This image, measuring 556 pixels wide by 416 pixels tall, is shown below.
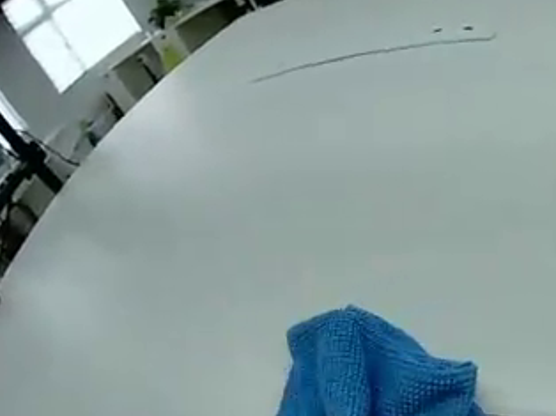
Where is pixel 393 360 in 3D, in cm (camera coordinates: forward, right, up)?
(10.9, 3.7, -4.9)

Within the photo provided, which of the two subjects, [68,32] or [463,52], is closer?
[463,52]

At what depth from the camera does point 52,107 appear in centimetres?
396.0

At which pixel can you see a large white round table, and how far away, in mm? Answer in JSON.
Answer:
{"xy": [487, 170], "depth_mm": 187}

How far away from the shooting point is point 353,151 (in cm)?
25.9

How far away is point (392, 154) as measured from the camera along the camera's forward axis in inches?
9.27

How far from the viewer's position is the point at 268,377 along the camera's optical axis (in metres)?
0.164

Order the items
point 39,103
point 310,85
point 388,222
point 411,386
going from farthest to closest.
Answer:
point 39,103, point 310,85, point 388,222, point 411,386

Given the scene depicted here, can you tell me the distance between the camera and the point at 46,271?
423 mm

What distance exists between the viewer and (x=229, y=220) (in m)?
0.272

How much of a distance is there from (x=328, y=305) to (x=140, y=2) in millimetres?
5633

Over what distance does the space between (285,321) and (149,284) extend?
13.5 cm

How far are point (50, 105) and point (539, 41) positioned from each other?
195.70 inches

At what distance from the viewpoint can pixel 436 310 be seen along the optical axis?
0.480 ft

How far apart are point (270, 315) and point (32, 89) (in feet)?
16.427

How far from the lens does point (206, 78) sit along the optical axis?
638 millimetres

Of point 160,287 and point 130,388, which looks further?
point 160,287

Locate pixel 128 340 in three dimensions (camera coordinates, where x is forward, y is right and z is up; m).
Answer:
(0.236, -0.108, -0.089)
